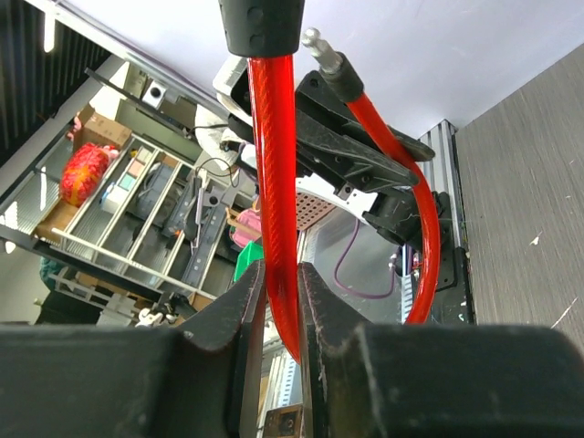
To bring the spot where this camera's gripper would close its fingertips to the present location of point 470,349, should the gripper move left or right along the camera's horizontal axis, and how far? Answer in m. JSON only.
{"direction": "right", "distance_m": 0.019}

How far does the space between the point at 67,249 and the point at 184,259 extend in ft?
4.01

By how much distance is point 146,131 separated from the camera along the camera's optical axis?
172.72 inches

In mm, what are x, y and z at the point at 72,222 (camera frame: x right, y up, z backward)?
(-2212, 10, -3666)

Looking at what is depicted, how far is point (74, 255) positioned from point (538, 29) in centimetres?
430.3

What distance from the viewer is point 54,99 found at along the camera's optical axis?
4171 mm

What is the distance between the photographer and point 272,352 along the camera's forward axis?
3.197ft

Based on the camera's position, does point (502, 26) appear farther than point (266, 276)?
Yes

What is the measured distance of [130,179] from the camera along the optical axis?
4042mm

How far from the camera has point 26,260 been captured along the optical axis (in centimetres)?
410.6

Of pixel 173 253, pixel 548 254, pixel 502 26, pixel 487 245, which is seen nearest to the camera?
pixel 548 254

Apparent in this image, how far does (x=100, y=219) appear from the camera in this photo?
12.665 feet

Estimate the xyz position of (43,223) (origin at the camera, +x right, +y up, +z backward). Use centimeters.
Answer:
(-250.9, 0.1, -365.3)

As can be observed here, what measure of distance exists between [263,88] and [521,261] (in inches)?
20.22

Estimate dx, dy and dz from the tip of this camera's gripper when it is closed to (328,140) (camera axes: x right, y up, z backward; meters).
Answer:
(0.035, 0.084, -0.135)

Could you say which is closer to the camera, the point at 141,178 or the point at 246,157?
the point at 246,157

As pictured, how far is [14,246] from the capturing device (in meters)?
4.08

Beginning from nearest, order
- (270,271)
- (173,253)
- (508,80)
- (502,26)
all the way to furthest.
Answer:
(270,271) → (502,26) → (508,80) → (173,253)

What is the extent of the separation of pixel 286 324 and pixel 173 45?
2.590 feet

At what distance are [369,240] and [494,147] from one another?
0.32 meters

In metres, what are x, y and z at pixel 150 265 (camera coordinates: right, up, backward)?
(-1.533, -0.469, -4.001)

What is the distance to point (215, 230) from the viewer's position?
433.1cm

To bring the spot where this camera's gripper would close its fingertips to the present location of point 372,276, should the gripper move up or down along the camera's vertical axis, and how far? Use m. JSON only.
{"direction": "down", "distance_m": 0.095}

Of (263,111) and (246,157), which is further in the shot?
(246,157)

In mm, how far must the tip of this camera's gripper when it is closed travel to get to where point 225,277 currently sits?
4253

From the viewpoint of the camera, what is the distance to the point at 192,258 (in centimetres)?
412.7

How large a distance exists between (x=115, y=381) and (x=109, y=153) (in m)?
4.49
